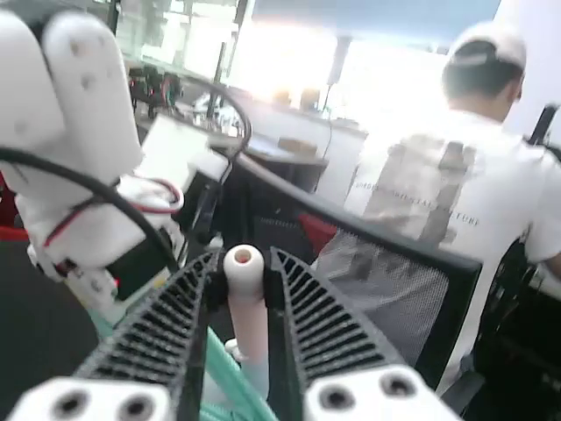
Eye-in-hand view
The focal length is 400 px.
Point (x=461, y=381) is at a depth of 0.73 m.
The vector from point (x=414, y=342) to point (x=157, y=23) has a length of 2.93 m.
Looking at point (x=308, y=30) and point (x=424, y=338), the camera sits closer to point (x=424, y=338).
